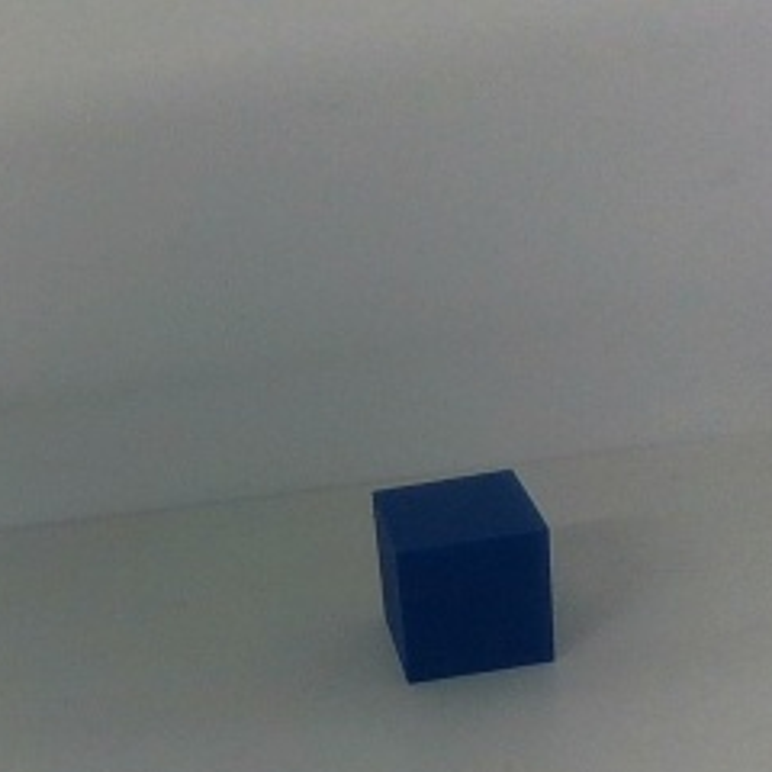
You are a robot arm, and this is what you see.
width (the blue cube at (461,532)):
0.052 meters
